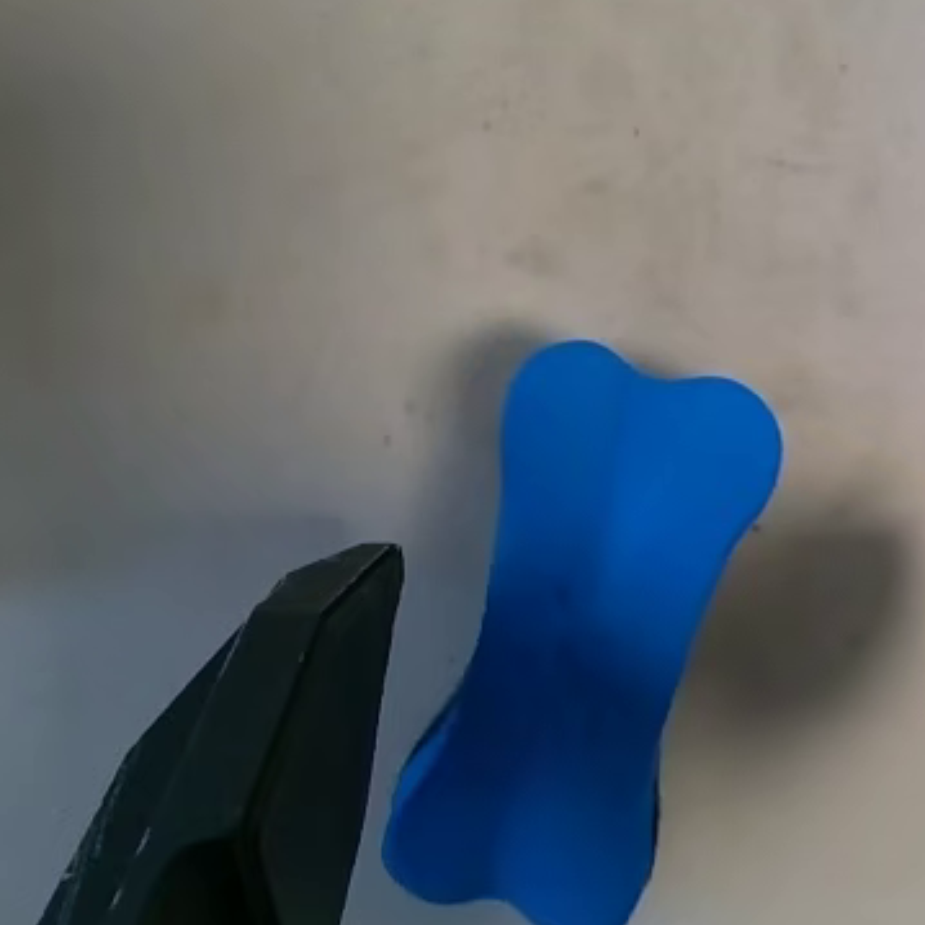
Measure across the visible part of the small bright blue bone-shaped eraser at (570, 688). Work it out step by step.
Real span ≈ 6.4 cm
Edges: (510, 902), (659, 377)
Span in the image = sqrt((659 - 510)^2 + (902 - 377)^2) = 546 px
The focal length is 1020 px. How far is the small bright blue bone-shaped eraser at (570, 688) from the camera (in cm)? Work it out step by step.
Distance = focal length * real span / span in the image = 1020 * 6.4 / 546 = 12.0 cm
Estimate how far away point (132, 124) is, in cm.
13.2
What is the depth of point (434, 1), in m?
0.13
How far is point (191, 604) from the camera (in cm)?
13.5
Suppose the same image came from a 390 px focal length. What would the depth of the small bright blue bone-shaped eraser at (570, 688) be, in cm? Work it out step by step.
Distance = focal length * real span / span in the image = 390 * 6.4 / 546 = 4.6 cm
